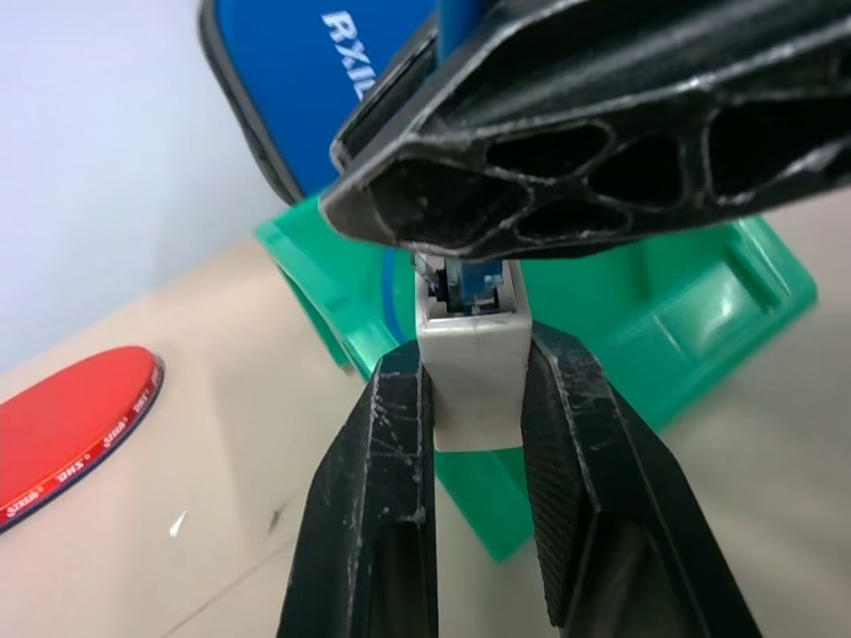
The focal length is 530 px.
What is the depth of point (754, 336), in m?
0.151
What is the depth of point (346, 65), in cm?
35.5
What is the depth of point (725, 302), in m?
0.157
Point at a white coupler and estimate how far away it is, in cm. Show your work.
Position in the image: (471, 364)
Edge pixels: (422, 354), (530, 350)
Apparent size = sqrt((530 - 422)^2 + (354 - 350)^2) = 108 px
Real size: about 1.7 cm
Distance from the camera = focal length * real size / apparent size = 530 * 1.7 / 108 = 8.3 cm
